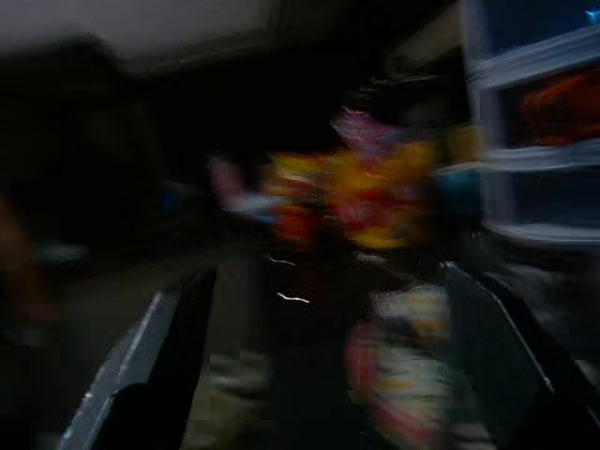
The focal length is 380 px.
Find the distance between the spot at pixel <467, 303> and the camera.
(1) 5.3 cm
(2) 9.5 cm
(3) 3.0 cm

2

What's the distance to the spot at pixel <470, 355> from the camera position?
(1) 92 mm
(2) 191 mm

1

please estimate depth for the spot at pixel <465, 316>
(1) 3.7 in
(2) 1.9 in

1

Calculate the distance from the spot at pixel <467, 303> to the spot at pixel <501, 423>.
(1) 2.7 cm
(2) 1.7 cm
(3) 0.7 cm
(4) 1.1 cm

1

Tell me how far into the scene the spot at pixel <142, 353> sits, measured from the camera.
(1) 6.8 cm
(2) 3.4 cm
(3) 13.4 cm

1

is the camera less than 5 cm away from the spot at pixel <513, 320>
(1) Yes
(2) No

2

